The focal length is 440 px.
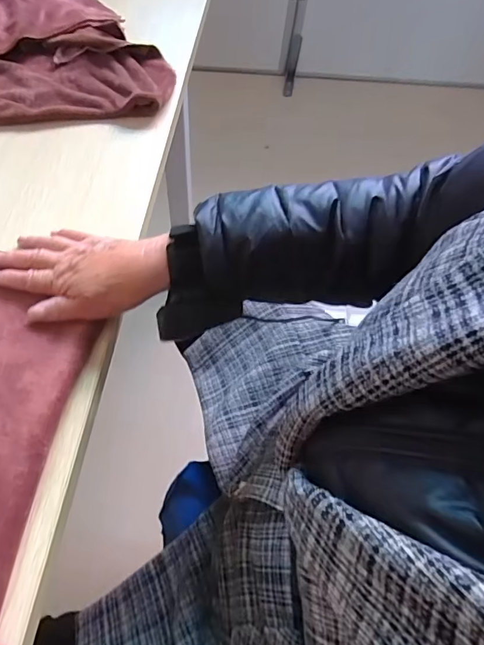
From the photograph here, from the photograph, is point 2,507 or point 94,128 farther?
point 94,128

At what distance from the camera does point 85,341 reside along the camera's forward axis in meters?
0.355

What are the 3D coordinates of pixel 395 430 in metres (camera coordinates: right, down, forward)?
(0.055, 0.037, 0.193)

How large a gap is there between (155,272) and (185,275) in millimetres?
24

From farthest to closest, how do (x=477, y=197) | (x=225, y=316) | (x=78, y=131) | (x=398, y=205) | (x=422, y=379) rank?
1. (x=78, y=131)
2. (x=225, y=316)
3. (x=398, y=205)
4. (x=477, y=197)
5. (x=422, y=379)

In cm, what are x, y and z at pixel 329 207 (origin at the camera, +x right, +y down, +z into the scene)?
(6.1, -9.2, 33.8)

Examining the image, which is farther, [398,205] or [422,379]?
[398,205]

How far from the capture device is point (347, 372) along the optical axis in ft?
0.649

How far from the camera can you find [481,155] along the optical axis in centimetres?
30.1

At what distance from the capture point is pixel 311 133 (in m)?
1.979

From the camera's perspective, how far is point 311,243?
34.0cm

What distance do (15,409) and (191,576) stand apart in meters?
0.220

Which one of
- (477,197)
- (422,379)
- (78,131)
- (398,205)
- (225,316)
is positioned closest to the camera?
(422,379)

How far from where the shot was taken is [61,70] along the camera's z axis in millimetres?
555

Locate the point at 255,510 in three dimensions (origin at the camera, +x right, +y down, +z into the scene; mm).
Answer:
(3, 134, 370)

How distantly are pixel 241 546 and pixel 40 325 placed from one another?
9.46 inches

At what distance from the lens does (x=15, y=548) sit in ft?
0.953

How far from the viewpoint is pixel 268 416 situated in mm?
464

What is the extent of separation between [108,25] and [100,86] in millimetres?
136

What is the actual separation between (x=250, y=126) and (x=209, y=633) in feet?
5.945

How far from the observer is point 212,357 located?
0.582m

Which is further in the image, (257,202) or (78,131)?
(78,131)

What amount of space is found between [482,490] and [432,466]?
0.016m
